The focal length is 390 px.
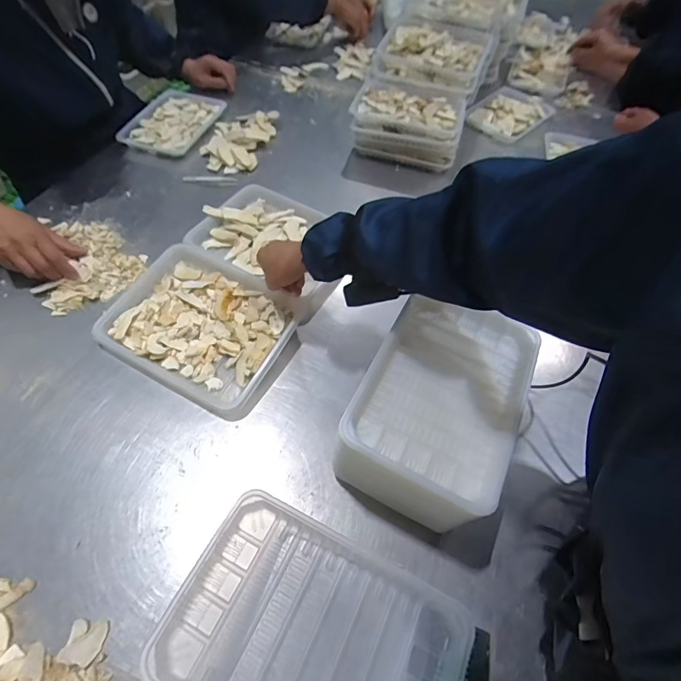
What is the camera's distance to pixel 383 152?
87.8 cm

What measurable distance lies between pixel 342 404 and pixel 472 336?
203 millimetres

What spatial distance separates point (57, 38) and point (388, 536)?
981 mm

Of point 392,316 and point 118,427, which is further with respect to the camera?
point 392,316

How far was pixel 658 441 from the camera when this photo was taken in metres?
0.197

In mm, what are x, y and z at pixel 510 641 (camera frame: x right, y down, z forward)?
(181, 321, 420)

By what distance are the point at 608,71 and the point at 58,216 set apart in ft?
4.991

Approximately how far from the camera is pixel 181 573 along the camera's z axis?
1.428ft

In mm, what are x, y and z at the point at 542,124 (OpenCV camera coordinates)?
(532, -569, 1036)

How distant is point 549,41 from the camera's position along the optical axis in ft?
4.537

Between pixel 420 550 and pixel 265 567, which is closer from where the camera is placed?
pixel 265 567

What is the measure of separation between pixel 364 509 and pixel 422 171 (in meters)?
0.736

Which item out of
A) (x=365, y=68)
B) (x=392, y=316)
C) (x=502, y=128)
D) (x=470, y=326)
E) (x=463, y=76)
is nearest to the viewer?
(x=470, y=326)

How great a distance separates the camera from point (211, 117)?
90.1cm

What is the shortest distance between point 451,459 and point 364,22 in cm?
137.3

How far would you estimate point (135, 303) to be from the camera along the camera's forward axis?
2.005 ft

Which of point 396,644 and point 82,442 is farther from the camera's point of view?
point 82,442

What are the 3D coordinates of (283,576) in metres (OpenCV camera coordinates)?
(-0.052, 0.217, 0.361)

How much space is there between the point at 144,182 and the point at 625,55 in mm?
1365

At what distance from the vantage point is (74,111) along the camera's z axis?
2.578 ft

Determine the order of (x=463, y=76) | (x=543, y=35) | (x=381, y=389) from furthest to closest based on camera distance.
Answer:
(x=543, y=35) > (x=463, y=76) > (x=381, y=389)

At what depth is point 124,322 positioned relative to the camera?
584 millimetres

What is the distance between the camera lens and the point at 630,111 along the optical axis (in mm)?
915
